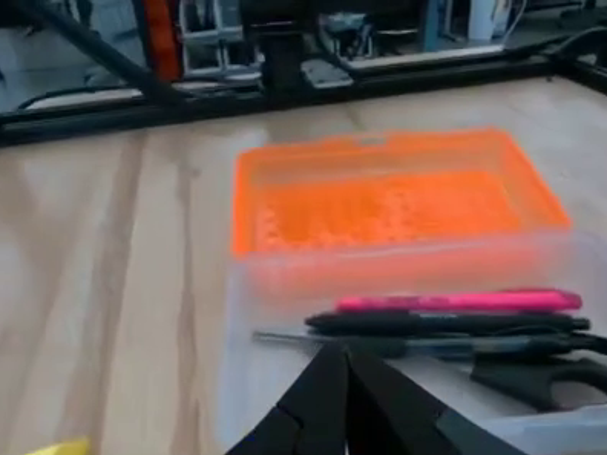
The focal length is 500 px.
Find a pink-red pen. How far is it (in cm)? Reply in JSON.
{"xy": [452, 301], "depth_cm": 27.7}
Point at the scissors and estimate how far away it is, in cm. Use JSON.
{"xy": [561, 373], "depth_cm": 22.8}
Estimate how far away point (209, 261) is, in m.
0.356
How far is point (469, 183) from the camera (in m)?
0.400
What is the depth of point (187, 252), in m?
0.367
